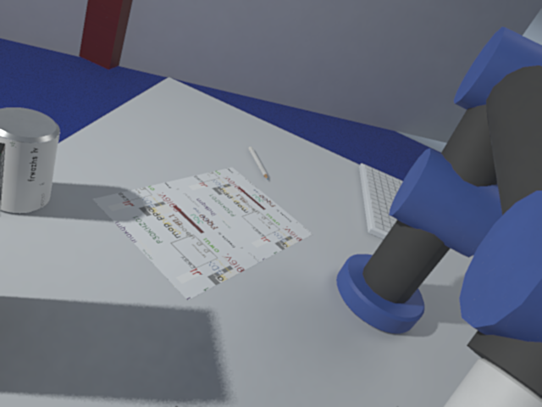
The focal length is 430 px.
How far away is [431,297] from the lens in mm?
736

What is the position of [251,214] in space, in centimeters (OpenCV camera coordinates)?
(-3.4, 1.9, 72.2)

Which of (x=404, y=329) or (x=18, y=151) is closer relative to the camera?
(x=18, y=151)

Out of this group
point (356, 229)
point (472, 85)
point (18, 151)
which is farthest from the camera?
point (356, 229)

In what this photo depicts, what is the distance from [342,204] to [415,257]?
322 millimetres

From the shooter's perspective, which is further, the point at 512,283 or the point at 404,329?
the point at 404,329

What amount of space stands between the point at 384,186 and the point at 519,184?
0.666 meters

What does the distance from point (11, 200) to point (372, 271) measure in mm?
484

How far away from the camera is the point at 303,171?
3.083 feet

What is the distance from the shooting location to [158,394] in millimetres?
411

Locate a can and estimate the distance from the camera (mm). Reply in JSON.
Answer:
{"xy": [27, 158], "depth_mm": 482}

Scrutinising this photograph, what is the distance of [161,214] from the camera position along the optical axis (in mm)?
629

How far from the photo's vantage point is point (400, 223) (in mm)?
589

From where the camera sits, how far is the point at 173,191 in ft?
2.260

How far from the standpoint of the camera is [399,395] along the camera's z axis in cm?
52.9

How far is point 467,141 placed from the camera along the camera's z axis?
0.530 m

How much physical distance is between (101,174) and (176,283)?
0.235 m

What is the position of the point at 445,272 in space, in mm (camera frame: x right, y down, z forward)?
(337, 134, 824)
